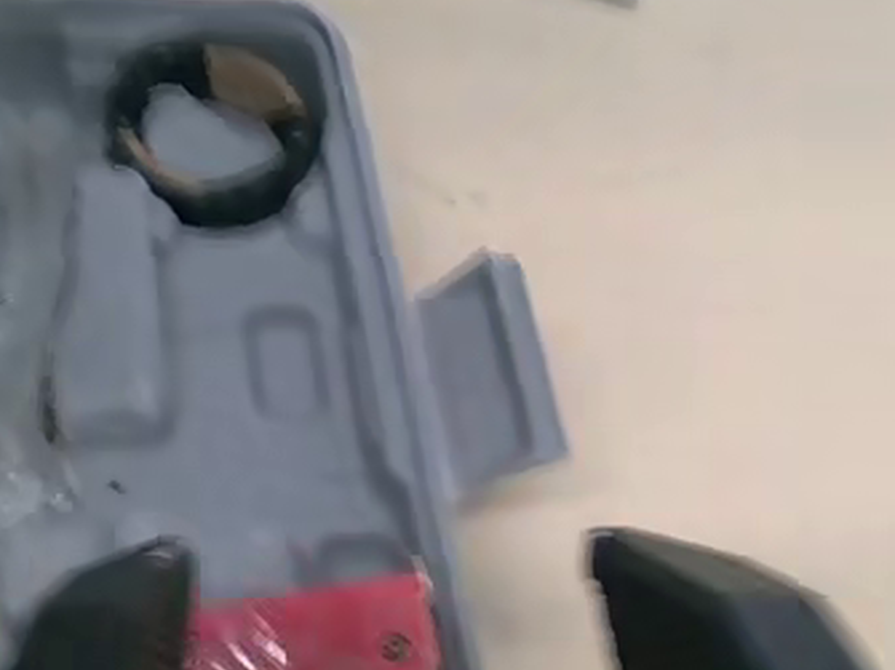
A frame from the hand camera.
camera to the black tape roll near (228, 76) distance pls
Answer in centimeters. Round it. 22 centimeters
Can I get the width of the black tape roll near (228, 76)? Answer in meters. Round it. 0.04 meters
